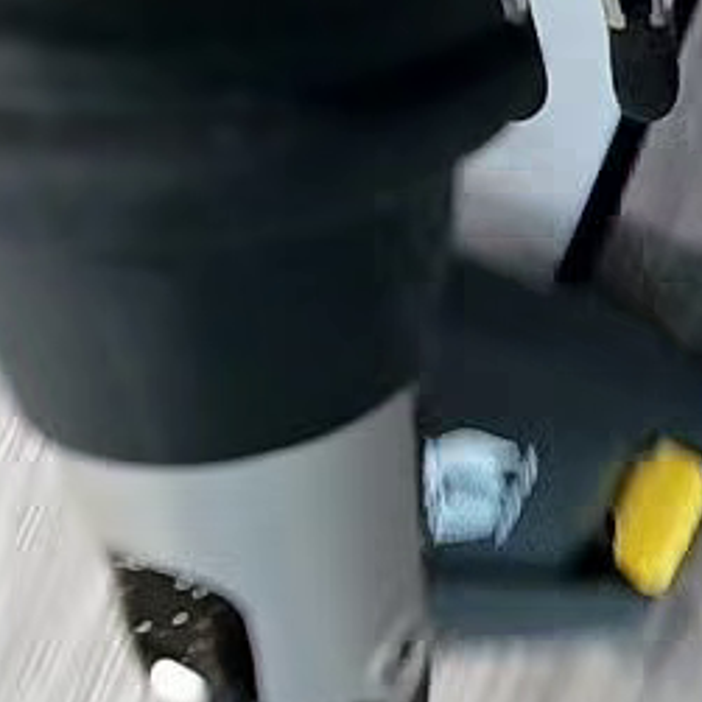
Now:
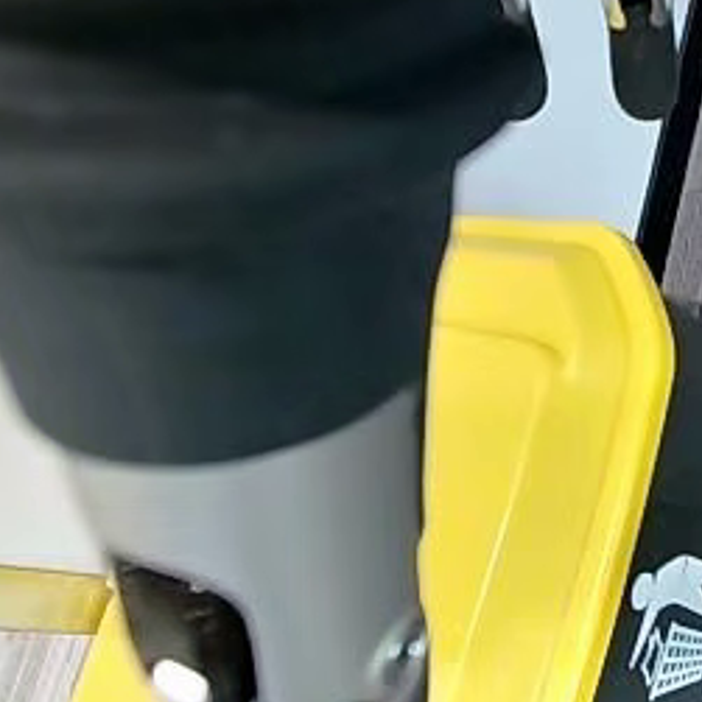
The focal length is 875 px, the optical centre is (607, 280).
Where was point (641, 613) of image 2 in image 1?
hidden
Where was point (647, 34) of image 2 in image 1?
on the gripper
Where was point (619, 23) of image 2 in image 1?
on the gripper
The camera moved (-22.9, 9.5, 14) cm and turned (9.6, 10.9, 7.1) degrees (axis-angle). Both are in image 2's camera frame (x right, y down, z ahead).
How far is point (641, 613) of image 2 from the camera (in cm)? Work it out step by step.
Same point in image 1: hidden, so can't triangulate
Depth: about 38.5 cm
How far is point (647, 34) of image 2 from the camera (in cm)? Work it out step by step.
Same point in image 1: it moves with the camera, so can't triangulate
Depth: about 16.1 cm
